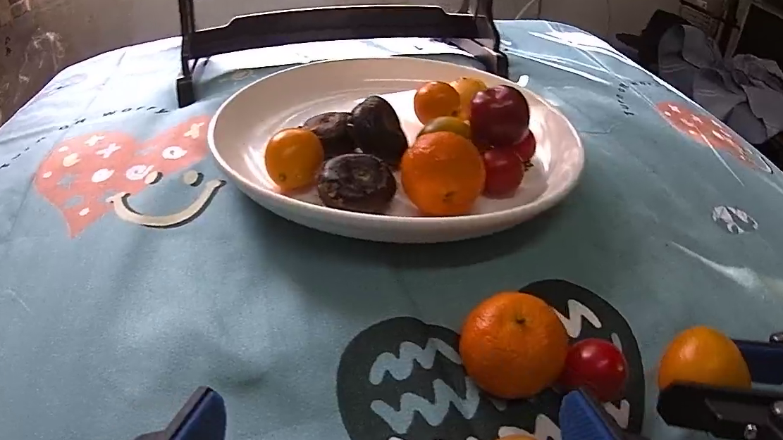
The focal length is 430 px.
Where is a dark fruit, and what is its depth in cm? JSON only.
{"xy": [357, 182], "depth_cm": 22.6}
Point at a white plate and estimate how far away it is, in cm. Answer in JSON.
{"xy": [283, 99], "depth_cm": 32.6}
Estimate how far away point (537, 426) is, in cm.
16.4
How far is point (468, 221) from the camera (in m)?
0.195
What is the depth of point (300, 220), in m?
0.207
